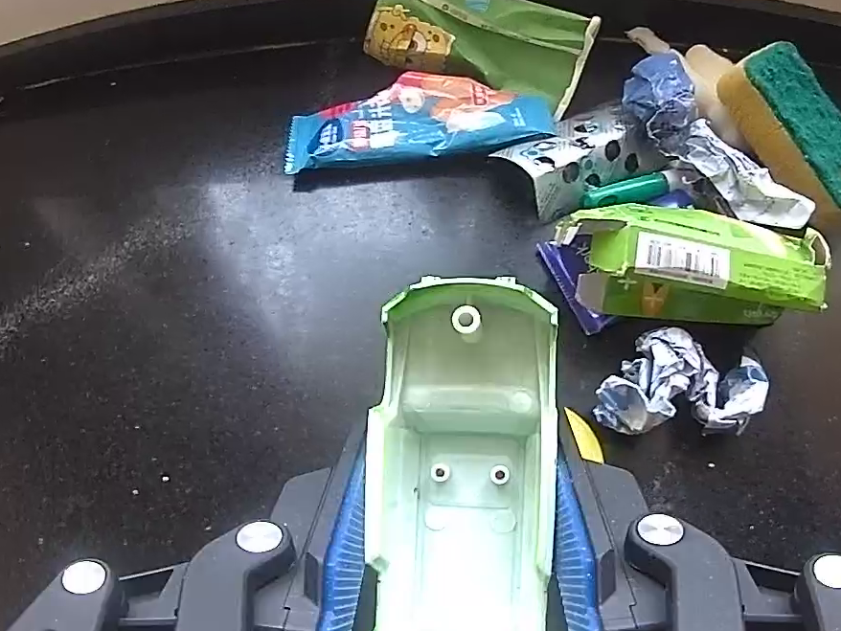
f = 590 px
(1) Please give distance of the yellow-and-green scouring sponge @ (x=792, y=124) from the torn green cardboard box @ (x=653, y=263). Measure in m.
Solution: 0.120 metres
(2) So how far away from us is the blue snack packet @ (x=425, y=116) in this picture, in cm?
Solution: 31.7 centimetres
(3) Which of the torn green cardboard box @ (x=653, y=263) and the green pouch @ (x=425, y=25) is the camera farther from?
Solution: The green pouch
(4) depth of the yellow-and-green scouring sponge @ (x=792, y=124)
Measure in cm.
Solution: 25.5 centimetres
